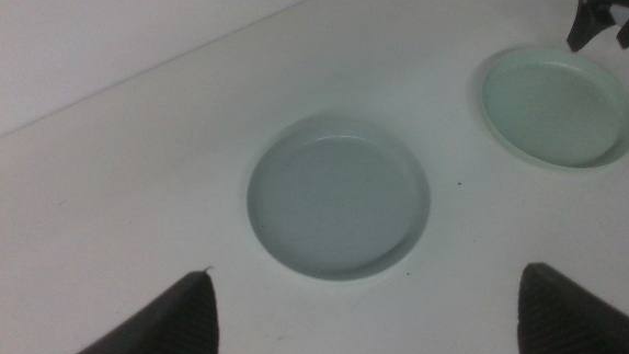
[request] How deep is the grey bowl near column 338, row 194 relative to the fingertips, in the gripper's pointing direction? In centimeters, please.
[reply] 38.2 cm.
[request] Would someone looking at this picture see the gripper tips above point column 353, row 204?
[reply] No.
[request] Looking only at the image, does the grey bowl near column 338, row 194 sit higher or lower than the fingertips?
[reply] Higher.
